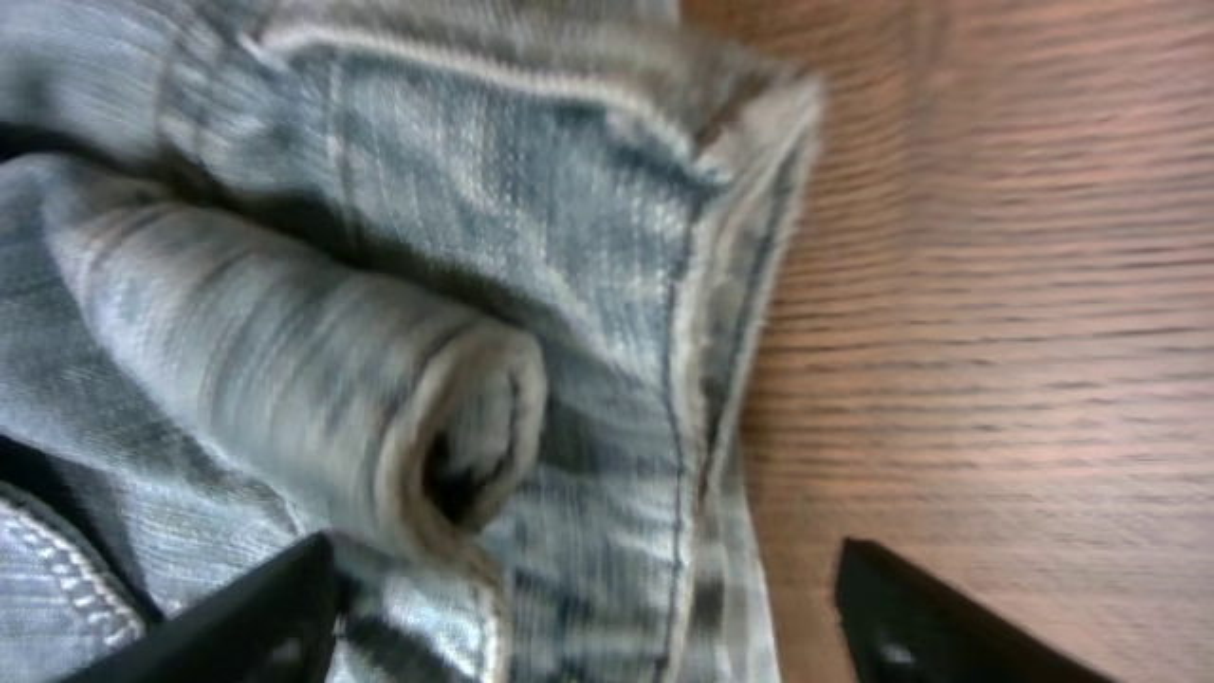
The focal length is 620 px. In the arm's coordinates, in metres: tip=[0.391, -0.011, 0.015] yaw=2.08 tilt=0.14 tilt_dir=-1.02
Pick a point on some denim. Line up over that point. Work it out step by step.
Denim: pixel (399, 224)
Going straight down, the gripper lands at: (614, 493)
Offset right in the image ≈ -0.036 m
Offset up in the image ≈ 0.046 m
Image right, in the arm's axes = (cos(yaw), sin(yaw)) = (cos(2.08), sin(2.08)) = (-0.487, 0.873)
Image up, in the arm's axes = (-sin(yaw), cos(yaw)) = (-0.873, -0.487)
Move = offset right * image right + offset up * image up = -0.036 * (-0.487, 0.873) + 0.046 * (-0.873, -0.487) = (-0.023, -0.054) m
New position = tip + move = (0.391, -0.011) + (-0.023, -0.054) = (0.368, -0.065) m
Length of the move = sqrt((-0.023)^2 + (-0.054)^2) = 0.059 m
Lined up before moving (within 0.02 m)? 0.059 >= 0.02, so no
